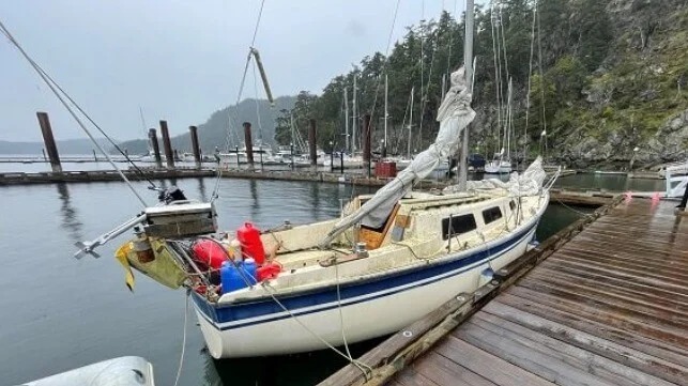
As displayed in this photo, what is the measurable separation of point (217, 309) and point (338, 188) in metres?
25.0

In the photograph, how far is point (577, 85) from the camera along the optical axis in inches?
2003

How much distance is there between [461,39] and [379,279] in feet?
237

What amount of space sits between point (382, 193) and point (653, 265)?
5811 millimetres

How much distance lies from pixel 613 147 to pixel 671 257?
45.6 metres

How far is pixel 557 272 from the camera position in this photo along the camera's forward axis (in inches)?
243

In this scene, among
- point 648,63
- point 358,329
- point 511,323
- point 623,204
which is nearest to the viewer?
point 511,323

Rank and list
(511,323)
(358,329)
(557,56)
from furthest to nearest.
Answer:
(557,56) > (358,329) > (511,323)

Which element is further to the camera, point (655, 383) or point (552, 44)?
point (552, 44)

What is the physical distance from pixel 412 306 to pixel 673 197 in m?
16.5

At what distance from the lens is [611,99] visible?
4622 centimetres

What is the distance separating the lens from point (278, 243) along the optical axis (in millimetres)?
6852

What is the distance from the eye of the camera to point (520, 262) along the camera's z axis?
6.32 meters

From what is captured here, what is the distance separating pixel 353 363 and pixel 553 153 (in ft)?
181

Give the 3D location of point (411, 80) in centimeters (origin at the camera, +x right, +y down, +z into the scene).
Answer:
(1468, -2447, 6719)

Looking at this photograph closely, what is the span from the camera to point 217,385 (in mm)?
5516

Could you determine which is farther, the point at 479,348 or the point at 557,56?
the point at 557,56

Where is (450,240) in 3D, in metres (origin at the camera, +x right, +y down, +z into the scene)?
(2.25, 0.99, 6.49)

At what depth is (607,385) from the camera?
3.12 m

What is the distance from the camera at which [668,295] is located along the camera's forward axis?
16.5ft

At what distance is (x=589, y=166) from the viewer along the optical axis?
4266cm

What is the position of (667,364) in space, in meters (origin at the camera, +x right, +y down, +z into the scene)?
(3.54, 1.88, 3.38)

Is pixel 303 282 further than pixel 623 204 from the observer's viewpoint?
No
